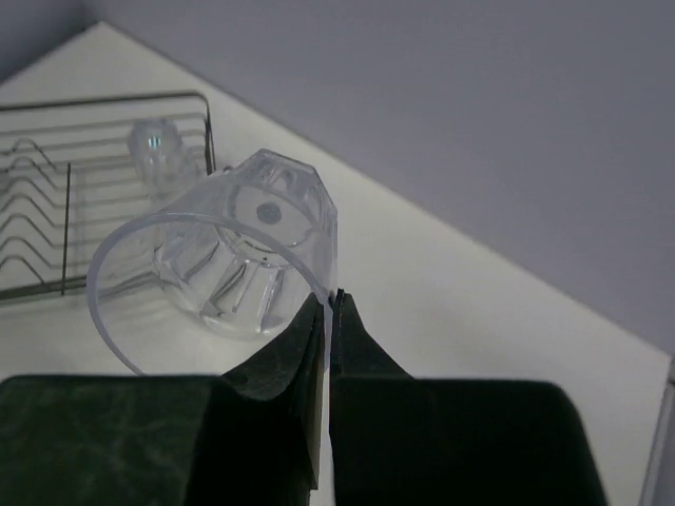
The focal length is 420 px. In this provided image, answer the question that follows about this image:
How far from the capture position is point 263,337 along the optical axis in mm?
167

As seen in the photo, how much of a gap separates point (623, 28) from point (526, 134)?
0.447ft

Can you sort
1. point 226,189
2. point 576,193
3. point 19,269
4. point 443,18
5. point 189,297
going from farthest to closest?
1. point 19,269
2. point 576,193
3. point 443,18
4. point 189,297
5. point 226,189

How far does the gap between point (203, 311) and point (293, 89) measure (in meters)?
0.527

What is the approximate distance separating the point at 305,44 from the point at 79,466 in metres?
0.585

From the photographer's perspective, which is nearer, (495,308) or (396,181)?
(495,308)

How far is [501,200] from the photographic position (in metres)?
0.554

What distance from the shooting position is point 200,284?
0.161 m

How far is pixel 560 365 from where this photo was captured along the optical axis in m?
0.567

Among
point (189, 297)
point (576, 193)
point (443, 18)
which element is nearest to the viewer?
point (189, 297)

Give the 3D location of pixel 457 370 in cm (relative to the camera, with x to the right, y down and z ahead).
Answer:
(14.8, 15.8, 54.8)

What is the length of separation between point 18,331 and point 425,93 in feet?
1.893

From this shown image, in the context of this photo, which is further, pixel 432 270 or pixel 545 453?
pixel 432 270

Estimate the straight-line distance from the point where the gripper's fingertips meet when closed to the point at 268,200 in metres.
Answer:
0.042

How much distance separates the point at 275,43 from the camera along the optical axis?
0.567m

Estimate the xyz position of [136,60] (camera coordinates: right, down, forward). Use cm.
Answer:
(-36.9, -33.6, 72.4)

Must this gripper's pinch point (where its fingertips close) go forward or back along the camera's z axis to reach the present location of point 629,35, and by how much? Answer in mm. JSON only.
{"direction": "forward", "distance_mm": 187}

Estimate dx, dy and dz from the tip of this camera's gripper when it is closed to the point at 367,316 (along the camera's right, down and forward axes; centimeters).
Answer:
(3.5, 7.1, 41.8)

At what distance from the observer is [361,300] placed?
0.576 metres

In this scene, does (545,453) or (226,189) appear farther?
(226,189)

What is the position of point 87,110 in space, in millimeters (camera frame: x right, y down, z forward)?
(-419, -229, 664)

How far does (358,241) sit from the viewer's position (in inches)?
24.26

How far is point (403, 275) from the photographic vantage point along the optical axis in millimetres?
601

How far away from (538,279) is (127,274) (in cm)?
60.6

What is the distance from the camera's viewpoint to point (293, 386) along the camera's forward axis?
0.071m

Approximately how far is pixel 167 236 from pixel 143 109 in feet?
2.098

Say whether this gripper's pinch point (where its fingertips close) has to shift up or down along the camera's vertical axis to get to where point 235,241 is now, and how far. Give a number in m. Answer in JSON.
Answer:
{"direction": "up", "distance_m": 0.022}
